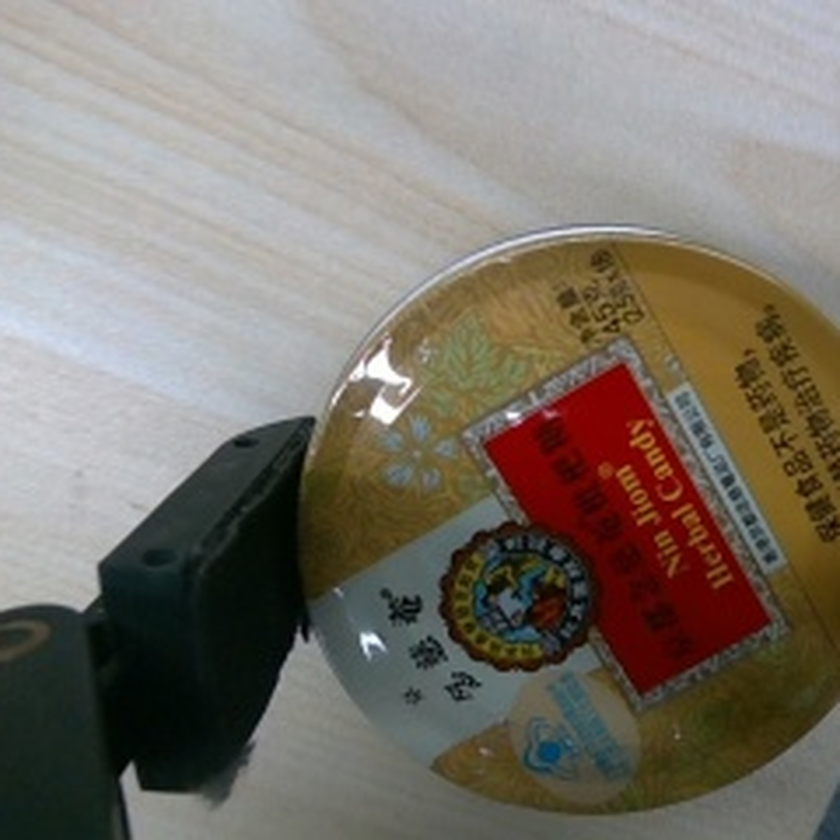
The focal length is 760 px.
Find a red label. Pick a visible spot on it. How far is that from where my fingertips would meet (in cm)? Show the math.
Where the fingertips would meet: at (584, 463), depth ≈ 11.2 cm
Red label: at (589, 463), depth ≈ 7.3 cm
Forward = object depth - fingertip depth = 7.3 - 11.2 = -3.9 cm
Right of the fingertips ≈ -0.3 cm
Down from the fingertips ≈ -0.2 cm
Distance = √(forward² + right² + down²) = √((-3.9)² + (-0.3)² + (-0.2)²) = 3.9 cm
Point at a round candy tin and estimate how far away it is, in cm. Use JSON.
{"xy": [603, 516], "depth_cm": 7.4}
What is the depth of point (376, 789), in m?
0.12
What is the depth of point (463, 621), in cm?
7.5
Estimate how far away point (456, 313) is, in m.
0.07
